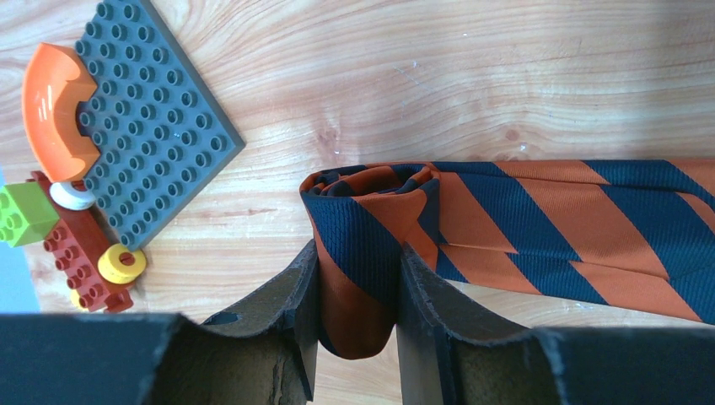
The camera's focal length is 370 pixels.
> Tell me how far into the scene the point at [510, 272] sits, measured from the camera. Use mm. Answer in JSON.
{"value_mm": 170}
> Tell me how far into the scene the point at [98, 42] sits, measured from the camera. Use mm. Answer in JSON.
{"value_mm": 232}
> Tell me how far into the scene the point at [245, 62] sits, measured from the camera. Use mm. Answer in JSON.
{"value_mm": 207}
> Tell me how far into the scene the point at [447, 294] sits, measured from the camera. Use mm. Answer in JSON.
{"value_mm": 92}
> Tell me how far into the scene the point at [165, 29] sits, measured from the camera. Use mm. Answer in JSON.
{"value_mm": 218}
